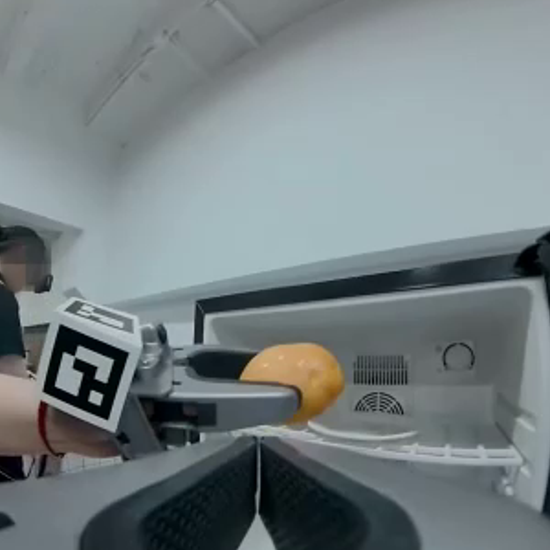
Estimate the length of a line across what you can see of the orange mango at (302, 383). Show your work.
Real size: about 6.7 cm
Endpoints: (268, 349), (327, 407)
Size in pixels = sqrt((327 - 268)^2 + (407 - 349)^2) = 83 px
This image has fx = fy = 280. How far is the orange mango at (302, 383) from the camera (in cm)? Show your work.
Depth = focal length * real size / size in pixels = 280 * 6.7 / 83 = 22.6 cm
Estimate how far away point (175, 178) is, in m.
1.68
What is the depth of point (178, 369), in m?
0.22
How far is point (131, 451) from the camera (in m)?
0.17
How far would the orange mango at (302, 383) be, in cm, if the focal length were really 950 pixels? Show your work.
Depth = focal length * real size / size in pixels = 950 * 6.7 / 83 = 76.7 cm
